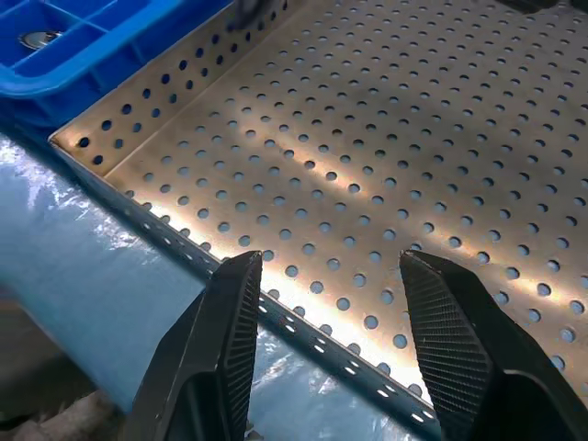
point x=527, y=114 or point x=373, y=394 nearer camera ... Point x=373, y=394
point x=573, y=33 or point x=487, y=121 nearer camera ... Point x=487, y=121
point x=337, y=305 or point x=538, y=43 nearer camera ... Point x=337, y=305
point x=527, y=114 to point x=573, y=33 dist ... 11cm
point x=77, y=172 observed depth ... 20cm
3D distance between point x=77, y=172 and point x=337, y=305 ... 16cm
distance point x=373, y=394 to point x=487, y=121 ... 19cm
